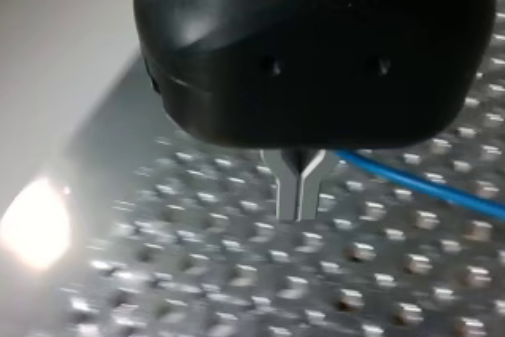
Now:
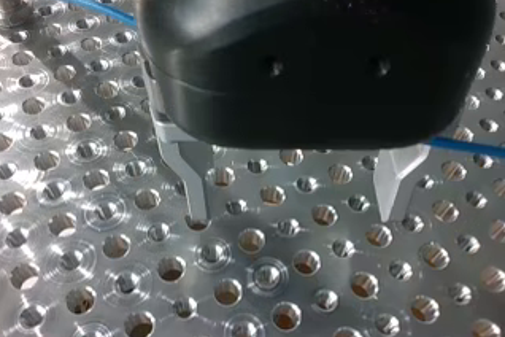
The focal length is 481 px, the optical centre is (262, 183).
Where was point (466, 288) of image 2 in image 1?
out of view
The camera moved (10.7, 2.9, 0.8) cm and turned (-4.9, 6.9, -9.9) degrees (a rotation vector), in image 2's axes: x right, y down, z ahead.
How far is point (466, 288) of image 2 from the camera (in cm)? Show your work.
In image 1: out of view, so can't triangulate
Depth by eye ≈ 16.2 cm
